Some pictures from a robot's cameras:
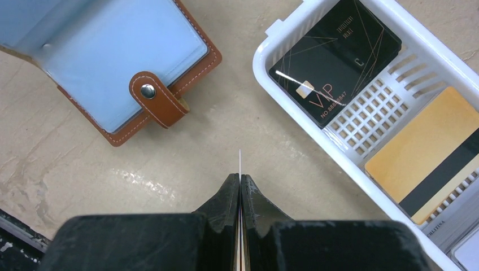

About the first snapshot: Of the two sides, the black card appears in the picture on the right.
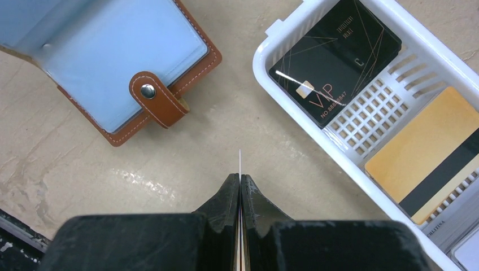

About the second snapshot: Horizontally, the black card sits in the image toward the right.
